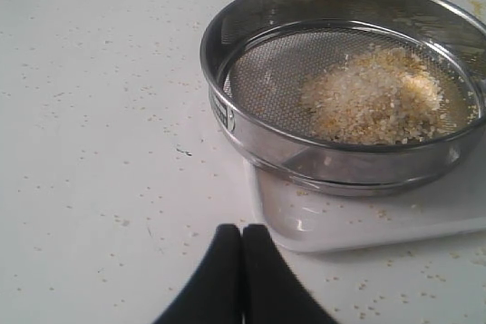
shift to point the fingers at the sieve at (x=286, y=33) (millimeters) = 45 right, then 20 up
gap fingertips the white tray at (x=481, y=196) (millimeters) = 225
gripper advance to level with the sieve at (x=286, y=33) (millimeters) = 303
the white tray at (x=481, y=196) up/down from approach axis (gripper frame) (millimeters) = 62 down
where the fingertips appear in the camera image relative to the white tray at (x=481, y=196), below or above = below
